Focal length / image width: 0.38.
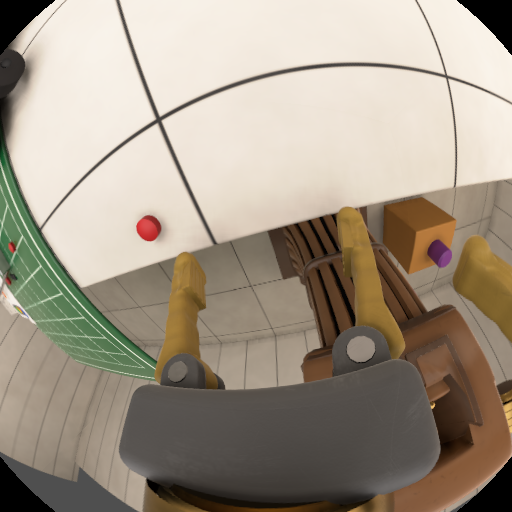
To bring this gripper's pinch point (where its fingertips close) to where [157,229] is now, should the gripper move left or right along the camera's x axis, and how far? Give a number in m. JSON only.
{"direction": "left", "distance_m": 0.089}

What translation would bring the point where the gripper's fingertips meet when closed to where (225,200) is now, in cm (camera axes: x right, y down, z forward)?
(-3.0, -3.5, 0.7)

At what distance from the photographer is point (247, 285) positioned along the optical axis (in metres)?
1.210

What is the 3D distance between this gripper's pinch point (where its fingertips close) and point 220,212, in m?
0.045

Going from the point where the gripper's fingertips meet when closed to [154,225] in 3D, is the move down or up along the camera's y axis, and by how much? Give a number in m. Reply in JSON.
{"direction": "up", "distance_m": 0.018}

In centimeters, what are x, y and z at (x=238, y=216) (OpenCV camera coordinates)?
(-1.4, -3.1, 15.0)

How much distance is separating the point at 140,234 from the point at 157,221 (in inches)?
0.76

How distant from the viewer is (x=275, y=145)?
0.388ft

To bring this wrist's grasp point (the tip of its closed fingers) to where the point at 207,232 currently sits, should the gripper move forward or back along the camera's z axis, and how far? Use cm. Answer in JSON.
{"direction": "forward", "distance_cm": 2.4}

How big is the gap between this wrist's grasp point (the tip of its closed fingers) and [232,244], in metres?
0.915

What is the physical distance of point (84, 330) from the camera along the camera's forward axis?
0.940 ft

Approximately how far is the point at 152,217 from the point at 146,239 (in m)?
0.020

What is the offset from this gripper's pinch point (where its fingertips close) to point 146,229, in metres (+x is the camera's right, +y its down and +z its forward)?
(-0.098, -0.015, 0.010)

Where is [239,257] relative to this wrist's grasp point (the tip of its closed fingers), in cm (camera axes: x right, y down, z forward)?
(-9.8, 1.6, 95.2)

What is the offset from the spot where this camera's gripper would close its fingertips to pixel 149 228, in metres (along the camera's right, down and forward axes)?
(-0.095, -0.016, 0.009)

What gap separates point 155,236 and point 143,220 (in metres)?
0.017

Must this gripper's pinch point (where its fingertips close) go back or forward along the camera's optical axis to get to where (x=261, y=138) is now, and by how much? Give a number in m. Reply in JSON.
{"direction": "back", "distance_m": 0.020}

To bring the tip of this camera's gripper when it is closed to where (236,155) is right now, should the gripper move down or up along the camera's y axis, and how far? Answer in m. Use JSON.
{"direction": "up", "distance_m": 0.062}

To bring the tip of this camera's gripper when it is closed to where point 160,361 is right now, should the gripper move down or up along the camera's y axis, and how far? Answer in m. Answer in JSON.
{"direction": "down", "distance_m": 0.053}

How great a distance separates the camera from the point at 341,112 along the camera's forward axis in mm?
100
